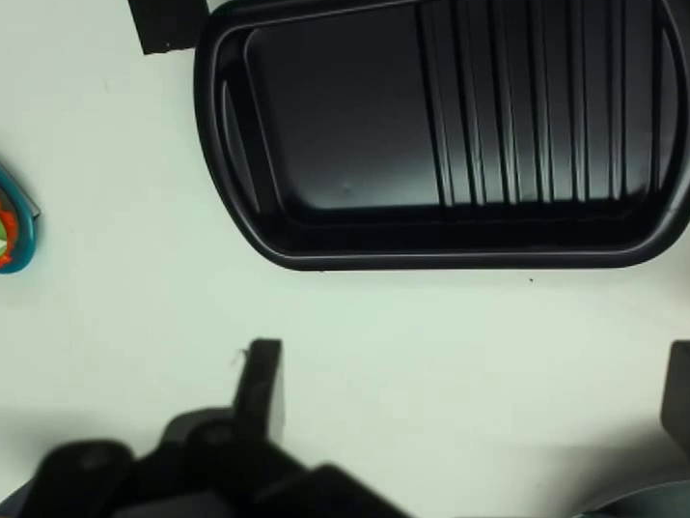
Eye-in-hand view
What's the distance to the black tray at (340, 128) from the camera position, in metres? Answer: 0.395
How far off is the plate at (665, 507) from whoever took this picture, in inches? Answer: 17.1
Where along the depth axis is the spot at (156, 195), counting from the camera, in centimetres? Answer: 46.3
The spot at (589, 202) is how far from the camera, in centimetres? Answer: 36.8
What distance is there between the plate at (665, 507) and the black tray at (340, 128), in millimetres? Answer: 302
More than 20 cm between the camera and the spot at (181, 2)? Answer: yes
